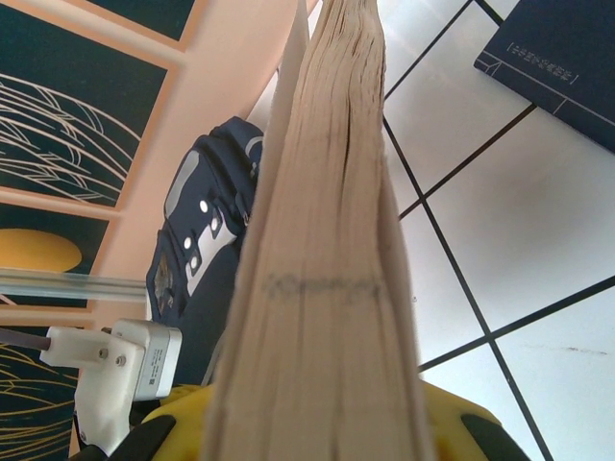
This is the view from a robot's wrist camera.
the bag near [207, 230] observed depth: 43 centimetres
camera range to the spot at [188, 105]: 54 centimetres
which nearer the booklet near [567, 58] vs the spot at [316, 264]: the spot at [316, 264]
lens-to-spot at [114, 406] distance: 22 centimetres
